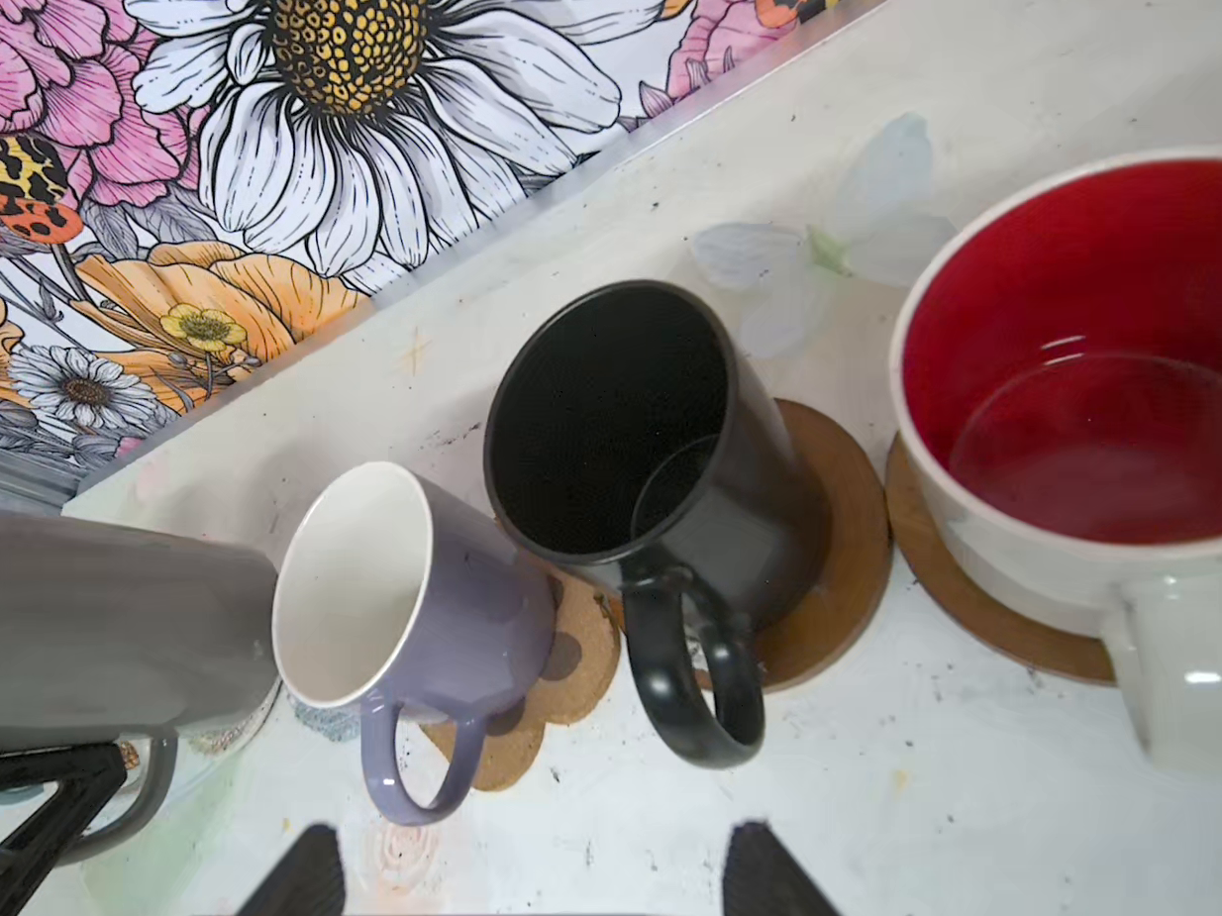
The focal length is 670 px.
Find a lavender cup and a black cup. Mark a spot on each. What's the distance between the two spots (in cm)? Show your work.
Lavender cup: pixel (415, 616), depth ≈ 22.3 cm
Black cup: pixel (653, 484), depth ≈ 27.2 cm
Gap across the image ≈ 9.7 cm
Depth gap = 27.2 - 22.3 = 4.9 cm
Distance = √(gap across the image² + depth gap²) = √(9.7² + 4.9²) = 10.9 cm
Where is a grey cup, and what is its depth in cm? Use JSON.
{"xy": [65, 633], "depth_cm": 22.7}
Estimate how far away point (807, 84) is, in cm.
32.3
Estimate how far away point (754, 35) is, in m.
0.369
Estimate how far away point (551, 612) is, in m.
0.292
